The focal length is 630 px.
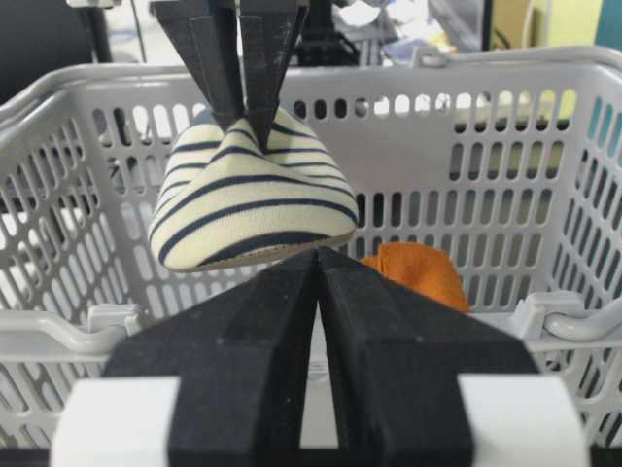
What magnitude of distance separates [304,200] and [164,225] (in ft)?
0.176

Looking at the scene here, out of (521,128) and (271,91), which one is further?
(521,128)

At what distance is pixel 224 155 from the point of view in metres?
0.246

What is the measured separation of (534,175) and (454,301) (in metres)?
0.129

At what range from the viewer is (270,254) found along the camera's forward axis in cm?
22.9

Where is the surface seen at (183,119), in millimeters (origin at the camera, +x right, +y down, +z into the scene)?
(-90, -89, 456)

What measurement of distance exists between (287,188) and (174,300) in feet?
0.983

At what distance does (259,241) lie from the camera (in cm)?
22.6

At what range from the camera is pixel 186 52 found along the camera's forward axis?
25.8cm

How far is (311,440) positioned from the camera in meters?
0.402

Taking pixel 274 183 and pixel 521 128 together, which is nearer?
pixel 274 183

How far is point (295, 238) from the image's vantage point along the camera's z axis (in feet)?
0.748

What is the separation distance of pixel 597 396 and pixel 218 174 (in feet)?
0.587

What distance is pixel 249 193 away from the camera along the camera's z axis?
0.233 m

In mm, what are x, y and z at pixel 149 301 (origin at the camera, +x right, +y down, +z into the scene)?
(-128, 48, 511)

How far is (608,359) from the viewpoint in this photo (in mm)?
242

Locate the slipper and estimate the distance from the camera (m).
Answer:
(254, 208), 0.229 m

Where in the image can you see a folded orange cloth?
(419, 273)

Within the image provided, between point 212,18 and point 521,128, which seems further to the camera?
point 521,128
